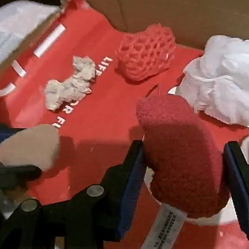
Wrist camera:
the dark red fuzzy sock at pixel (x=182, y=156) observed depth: 4.1 inches.
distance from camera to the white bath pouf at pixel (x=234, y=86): 6.9 inches.
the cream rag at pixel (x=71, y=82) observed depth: 10.4 inches.
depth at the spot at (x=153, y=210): 7.6 inches.
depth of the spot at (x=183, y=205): 4.0 inches.
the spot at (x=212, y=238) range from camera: 6.6 inches.
